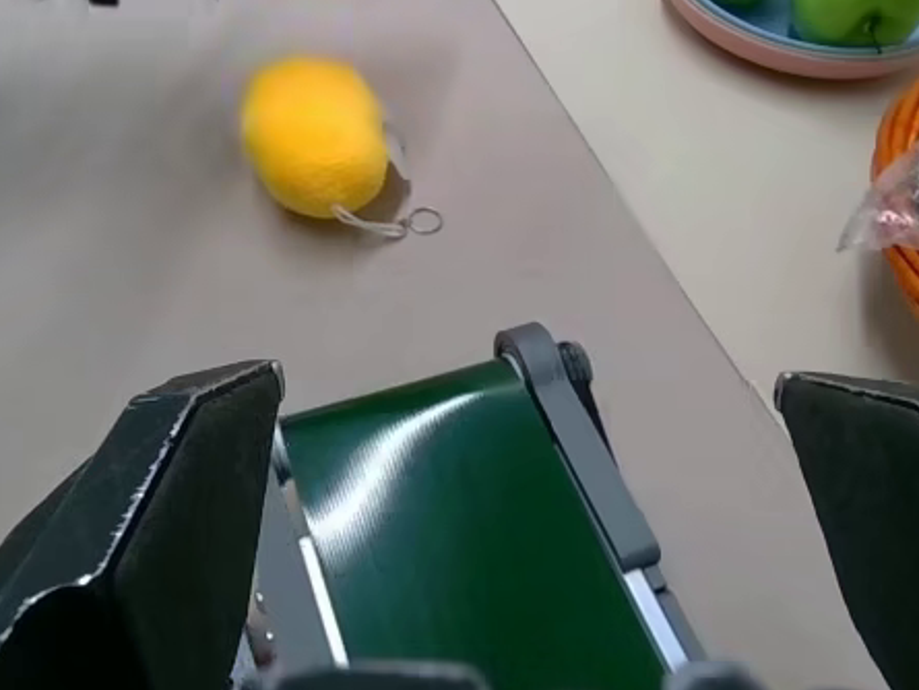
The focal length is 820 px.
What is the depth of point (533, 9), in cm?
49.4
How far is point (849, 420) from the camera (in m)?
0.087
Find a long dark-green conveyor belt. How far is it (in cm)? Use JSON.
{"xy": [469, 523], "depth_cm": 22.7}
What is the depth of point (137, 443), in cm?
7.0
